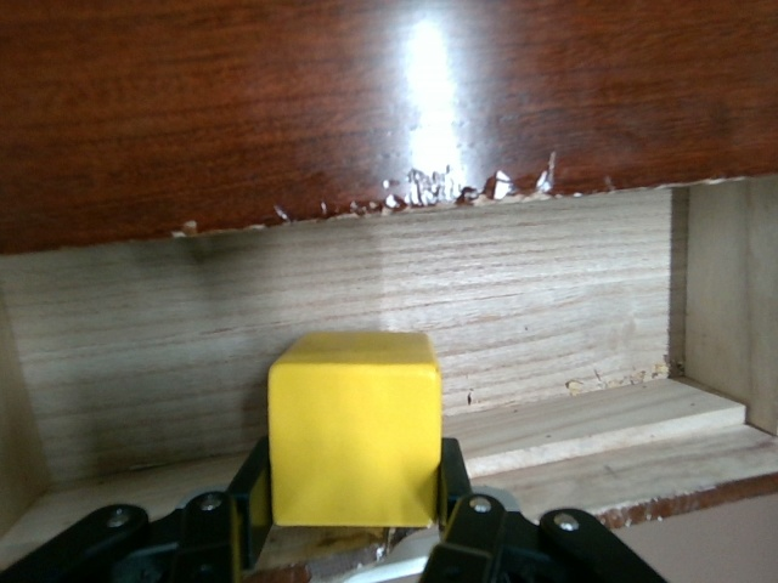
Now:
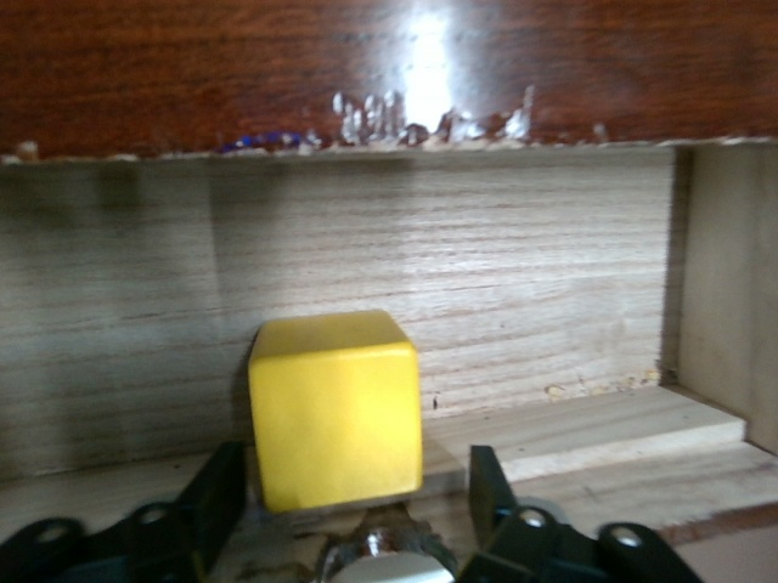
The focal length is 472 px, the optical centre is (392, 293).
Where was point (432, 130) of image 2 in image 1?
[480, 191]
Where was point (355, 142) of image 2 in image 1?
[423, 204]
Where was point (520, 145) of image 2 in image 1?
[548, 197]
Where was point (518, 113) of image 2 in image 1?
[545, 173]
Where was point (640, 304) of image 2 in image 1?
[647, 305]
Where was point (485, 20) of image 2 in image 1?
[517, 106]
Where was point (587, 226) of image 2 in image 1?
[598, 238]
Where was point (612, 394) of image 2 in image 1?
[625, 386]
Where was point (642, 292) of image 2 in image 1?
[649, 294]
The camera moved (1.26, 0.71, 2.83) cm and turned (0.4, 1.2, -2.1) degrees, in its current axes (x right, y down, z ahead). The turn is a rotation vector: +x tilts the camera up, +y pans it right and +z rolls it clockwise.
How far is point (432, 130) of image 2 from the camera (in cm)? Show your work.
In image 1: (480, 191)
Lens distortion: small
Without the rotation = (480, 191) rotated by (-0.4, -1.2, 2.1) degrees = (473, 198)
Parallax in y = 198 - 130 = 68 px
Pixels from centre = 198 - 293 = -95 px
Depth = (focal length * move down - pixels from centre * move ahead) / parallax = (472 * 0.71 - (-95) * 2.83) / 68 = (335.12 - (-268.85)) / 68 = 603.97 / 68 = 8.9 cm
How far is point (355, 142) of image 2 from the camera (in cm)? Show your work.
In image 1: (423, 204)
Lens distortion: small
Without the rotation = (423, 204) rotated by (-0.4, -1.2, 2.1) degrees = (416, 209)
Parallax in y = 209 - 142 = 67 px
Pixels from centre = 209 - 293 = -84 px
Depth = (focal length * move down - pixels from centre * move ahead) / parallax = (472 * 0.71 - (-84) * 2.83) / 67 = (335.12 - (-237.72)) / 67 = 572.84 / 67 = 8.5 cm
